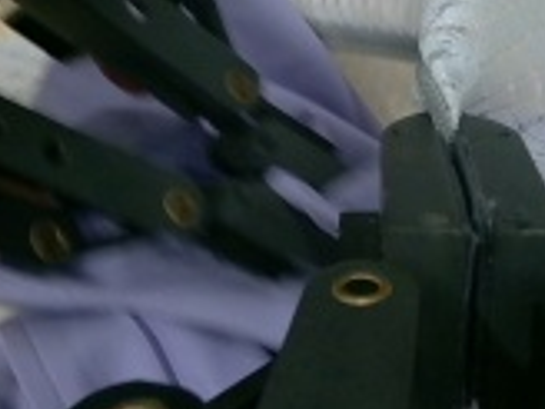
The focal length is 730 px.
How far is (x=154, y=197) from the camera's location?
123 mm

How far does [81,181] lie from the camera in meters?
0.12

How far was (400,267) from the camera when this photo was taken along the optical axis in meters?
0.08

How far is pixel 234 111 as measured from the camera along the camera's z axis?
0.481 feet

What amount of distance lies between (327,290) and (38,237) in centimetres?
6.3

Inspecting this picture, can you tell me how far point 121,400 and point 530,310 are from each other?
42mm

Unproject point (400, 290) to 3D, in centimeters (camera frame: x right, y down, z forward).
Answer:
(1.3, 0.8, 7.1)

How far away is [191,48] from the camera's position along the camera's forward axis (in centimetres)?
14.4

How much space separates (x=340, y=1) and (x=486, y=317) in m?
0.16

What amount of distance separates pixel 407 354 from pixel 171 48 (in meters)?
0.10

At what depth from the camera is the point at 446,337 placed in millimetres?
80

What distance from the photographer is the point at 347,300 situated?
0.233ft

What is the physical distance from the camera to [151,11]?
5.45 inches

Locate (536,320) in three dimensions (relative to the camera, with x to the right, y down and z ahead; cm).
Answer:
(2.9, 1.3, 7.6)

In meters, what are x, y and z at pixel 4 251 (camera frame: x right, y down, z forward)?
(-0.043, 0.007, 0.127)

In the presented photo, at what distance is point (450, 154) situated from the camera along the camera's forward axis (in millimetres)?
101
